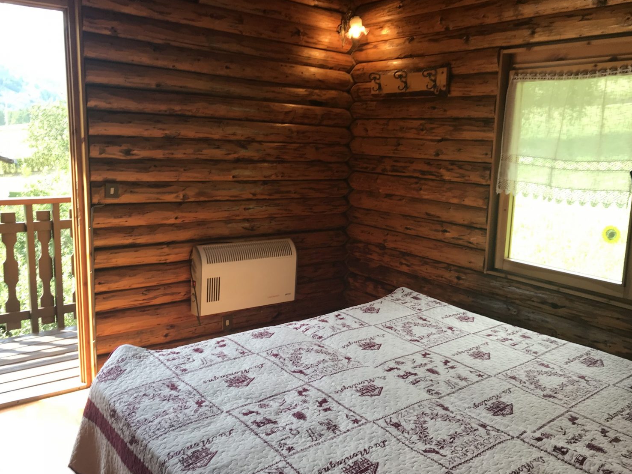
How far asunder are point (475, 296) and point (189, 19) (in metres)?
2.49

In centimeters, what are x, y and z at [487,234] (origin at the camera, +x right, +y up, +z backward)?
(106, 2, -328)

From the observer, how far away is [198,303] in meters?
3.52

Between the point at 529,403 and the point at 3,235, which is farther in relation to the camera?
the point at 3,235

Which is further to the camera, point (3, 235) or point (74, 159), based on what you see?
point (3, 235)

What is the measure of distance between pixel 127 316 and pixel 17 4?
6.18ft

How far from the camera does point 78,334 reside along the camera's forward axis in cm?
328

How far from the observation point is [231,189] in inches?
144

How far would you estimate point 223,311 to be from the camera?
11.9 ft

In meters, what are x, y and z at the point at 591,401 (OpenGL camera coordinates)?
(1.07, -0.64, -2.06)

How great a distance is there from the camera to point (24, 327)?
4.20 metres

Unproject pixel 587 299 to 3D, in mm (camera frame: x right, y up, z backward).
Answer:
(1452, -337, -2831)

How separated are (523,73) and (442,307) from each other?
1425mm

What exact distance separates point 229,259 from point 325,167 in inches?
43.6

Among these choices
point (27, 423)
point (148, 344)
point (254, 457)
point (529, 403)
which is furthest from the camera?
point (148, 344)

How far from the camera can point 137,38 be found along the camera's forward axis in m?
3.12

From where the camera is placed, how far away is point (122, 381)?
2133 mm

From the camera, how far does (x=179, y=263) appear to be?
3.55 meters

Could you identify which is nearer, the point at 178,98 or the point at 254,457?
the point at 254,457

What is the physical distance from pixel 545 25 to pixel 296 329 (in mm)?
2103

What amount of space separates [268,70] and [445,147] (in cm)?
133

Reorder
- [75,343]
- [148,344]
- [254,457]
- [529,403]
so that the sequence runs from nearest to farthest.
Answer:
[254,457], [529,403], [148,344], [75,343]

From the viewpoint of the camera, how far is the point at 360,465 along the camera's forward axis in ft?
5.34
